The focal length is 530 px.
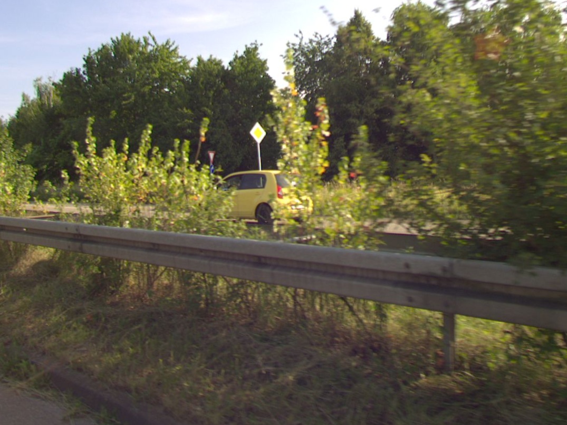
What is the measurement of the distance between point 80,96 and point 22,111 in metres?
10.5

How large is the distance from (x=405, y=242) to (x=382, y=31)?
165cm

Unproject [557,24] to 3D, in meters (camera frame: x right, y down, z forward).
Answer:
(1.28, -0.86, 2.43)

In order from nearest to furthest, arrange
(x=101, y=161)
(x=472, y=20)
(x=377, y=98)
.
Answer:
(x=472, y=20) → (x=101, y=161) → (x=377, y=98)

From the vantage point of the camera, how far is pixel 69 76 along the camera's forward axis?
4148 centimetres

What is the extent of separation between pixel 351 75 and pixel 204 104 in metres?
10.6

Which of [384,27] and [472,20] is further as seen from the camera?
[384,27]

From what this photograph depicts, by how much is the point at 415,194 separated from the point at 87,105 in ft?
145

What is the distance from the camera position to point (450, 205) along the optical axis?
131 inches

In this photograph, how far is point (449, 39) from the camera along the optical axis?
3.37 m

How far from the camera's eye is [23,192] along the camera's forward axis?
8869 mm

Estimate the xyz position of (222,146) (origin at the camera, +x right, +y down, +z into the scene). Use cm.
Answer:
(-420, -443, 3587)

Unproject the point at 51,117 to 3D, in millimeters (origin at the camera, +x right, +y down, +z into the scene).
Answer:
(-20745, -8324, 46423)

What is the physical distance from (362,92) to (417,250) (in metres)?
35.3

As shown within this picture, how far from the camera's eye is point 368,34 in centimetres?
293

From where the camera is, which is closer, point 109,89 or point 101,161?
point 101,161

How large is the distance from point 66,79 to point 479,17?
145 ft

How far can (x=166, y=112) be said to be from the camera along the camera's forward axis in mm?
39675

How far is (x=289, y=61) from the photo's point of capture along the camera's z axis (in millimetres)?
3622

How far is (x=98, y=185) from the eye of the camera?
224 inches

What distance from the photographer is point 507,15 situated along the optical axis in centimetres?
266

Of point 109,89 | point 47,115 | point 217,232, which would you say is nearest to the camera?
point 217,232

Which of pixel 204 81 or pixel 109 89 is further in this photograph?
pixel 109 89
